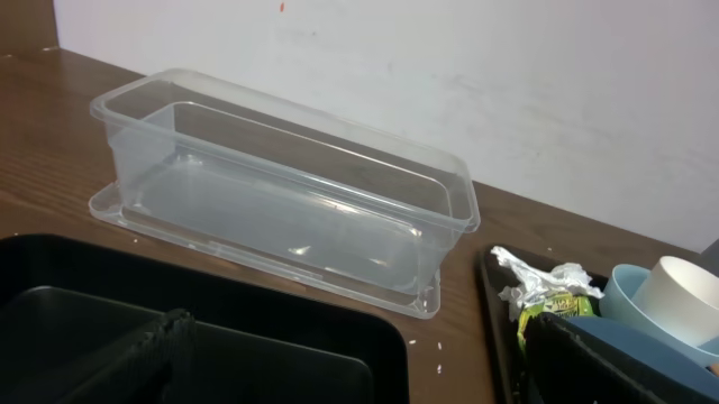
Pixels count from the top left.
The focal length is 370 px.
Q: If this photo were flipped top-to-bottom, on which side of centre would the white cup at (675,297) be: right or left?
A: right
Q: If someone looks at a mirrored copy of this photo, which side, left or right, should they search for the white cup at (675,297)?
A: left
